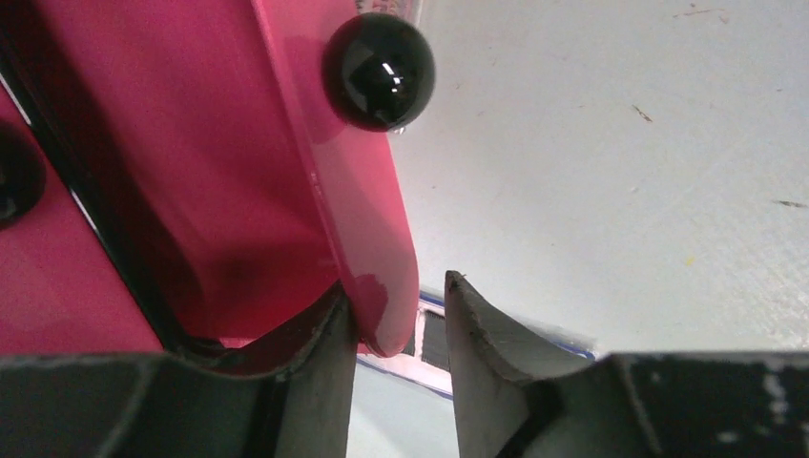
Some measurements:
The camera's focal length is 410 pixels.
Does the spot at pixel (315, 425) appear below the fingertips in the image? yes
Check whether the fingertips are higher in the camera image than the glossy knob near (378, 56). no
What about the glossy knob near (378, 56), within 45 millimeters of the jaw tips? no
